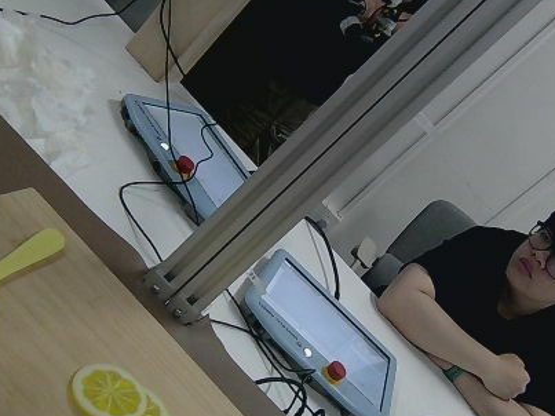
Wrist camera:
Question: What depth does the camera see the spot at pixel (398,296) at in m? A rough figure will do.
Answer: 1.3 m.

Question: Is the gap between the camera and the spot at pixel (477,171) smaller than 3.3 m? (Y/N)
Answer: Y.

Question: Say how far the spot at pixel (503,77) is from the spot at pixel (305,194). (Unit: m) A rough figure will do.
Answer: 1.9 m.

